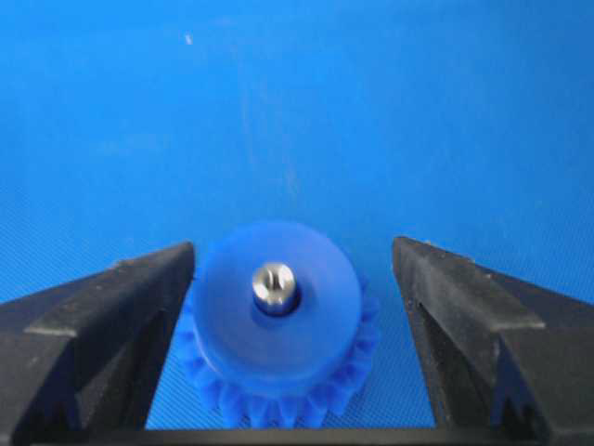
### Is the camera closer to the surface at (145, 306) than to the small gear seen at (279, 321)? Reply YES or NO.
YES

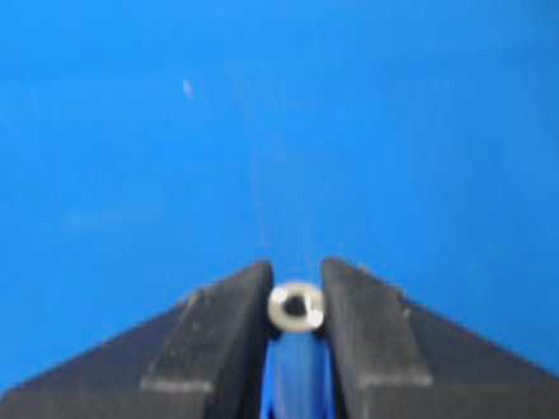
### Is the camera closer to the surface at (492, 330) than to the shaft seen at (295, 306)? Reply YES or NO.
NO

